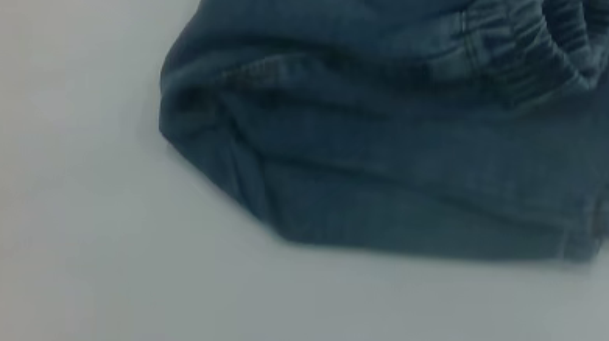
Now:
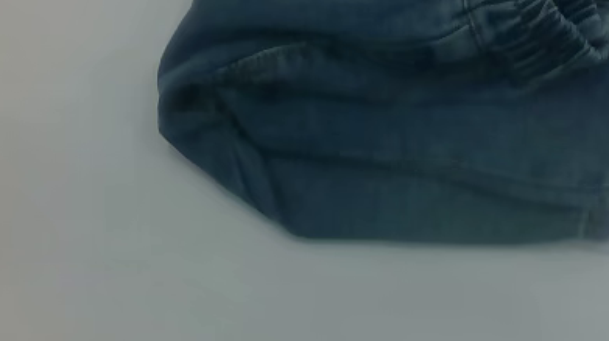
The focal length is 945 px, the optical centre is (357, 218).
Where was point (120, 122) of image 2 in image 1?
[121, 118]
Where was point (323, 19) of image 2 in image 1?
[325, 32]
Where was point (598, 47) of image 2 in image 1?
[587, 76]
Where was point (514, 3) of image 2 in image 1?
[510, 29]
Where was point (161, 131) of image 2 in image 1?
[161, 130]
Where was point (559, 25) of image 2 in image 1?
[552, 53]
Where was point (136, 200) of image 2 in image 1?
[133, 195]
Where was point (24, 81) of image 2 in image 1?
[28, 72]
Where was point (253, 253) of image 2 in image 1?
[244, 253]
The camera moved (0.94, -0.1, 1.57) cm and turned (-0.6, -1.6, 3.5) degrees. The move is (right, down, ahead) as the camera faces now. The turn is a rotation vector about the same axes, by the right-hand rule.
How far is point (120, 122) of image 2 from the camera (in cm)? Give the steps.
Match in image 1: (121, 118)
Lens distortion: small
With the camera's turn undone = (121, 118) rotated by (0.6, 1.6, -3.5) degrees = (143, 122)
Disparity in x = 143 - 120 = 23 px
Pixels from centre = 143 - 357 = -214 px
Depth = (focal length · move right - pixels from centre · move ahead) / disparity = (945 · 0.94 - (-214) · 1.57) / 23 = (888.3 - (-335.98)) / 23 = 1224.28 / 23 = 53.2 cm
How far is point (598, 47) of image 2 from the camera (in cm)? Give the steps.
Match in image 1: (587, 76)
Lens distortion: small
With the camera's turn undone = (587, 76) rotated by (0.6, 1.6, -3.5) degrees = (606, 50)
Disparity in x = 606 - 598 = 8 px, too small to triangulate
Estimated depth ≈ 51.8 cm
